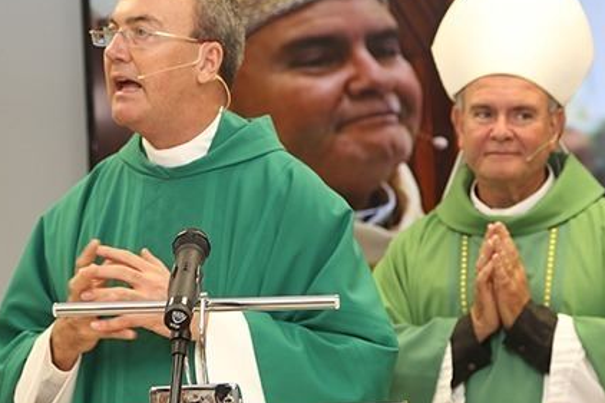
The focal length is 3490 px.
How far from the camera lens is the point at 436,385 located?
10049mm

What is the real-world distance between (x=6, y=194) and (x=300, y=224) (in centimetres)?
391

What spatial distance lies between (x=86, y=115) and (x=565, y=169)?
217 centimetres

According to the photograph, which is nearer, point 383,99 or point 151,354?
point 151,354

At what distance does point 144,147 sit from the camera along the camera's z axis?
9.04 meters

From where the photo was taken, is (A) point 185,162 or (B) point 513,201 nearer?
(A) point 185,162

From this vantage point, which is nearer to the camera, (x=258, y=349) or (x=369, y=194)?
(x=258, y=349)

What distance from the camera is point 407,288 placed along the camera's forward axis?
10.5m

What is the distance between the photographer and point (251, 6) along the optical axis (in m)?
12.0

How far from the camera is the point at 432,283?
1042 centimetres

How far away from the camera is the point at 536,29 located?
10.7 m

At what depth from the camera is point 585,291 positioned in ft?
33.3

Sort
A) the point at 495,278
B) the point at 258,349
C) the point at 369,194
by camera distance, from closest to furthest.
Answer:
the point at 258,349 < the point at 495,278 < the point at 369,194

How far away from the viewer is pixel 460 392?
33.2 ft

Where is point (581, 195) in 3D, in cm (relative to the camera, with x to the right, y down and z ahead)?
(84, -2, 1051)

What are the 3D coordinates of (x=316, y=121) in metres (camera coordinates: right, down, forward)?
(0.05, -0.28, 11.98)

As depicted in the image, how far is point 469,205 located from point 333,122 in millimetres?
1443

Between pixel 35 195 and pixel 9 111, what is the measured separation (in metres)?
0.32

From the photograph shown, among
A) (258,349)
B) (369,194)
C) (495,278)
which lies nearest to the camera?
(258,349)

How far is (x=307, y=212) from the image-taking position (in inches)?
336

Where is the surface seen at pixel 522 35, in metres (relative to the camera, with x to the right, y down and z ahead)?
(0.67, -0.50, 10.61)

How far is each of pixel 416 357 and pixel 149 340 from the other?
1.86 metres

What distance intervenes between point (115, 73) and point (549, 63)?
89.8 inches
